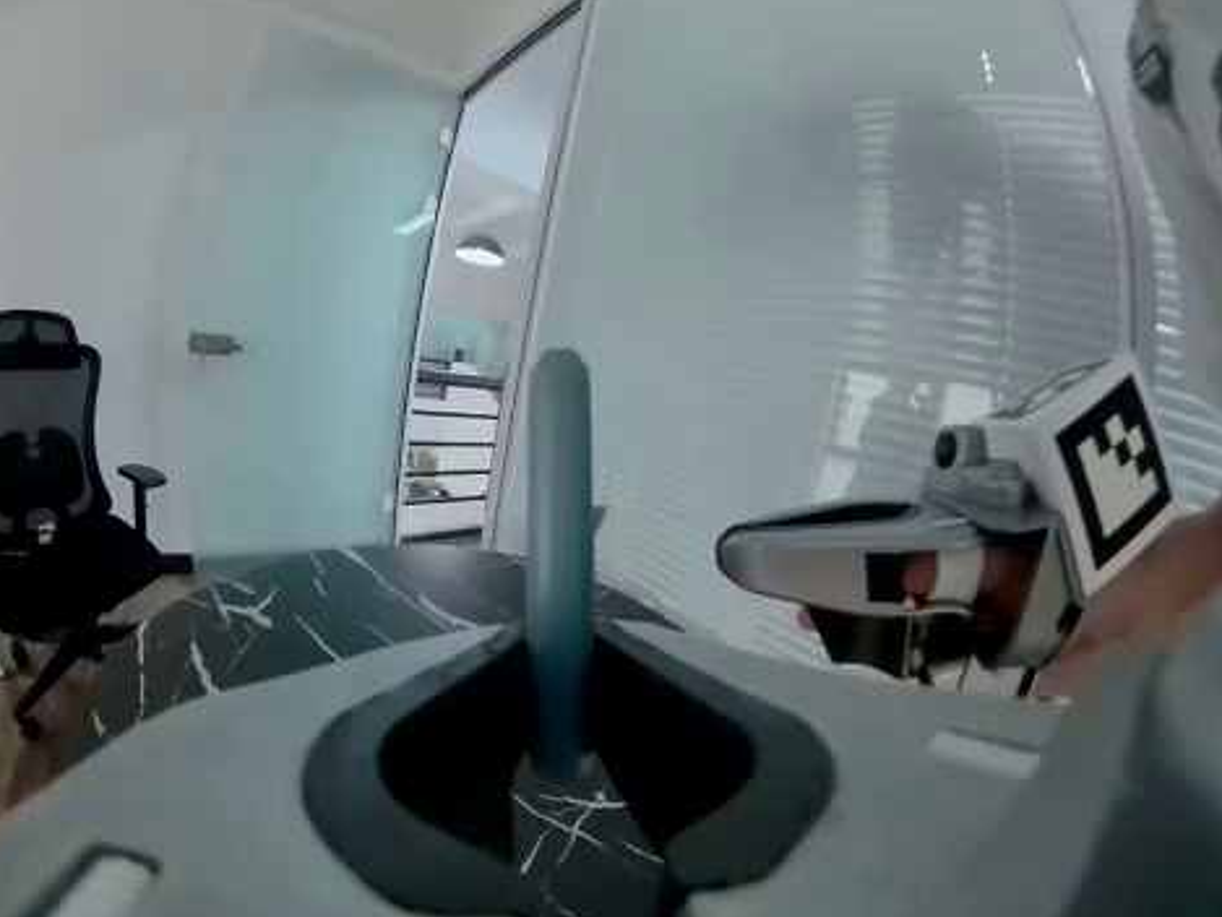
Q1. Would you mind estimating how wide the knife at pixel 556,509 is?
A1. About 16 millimetres.

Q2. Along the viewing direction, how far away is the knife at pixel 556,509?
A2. About 95 millimetres.

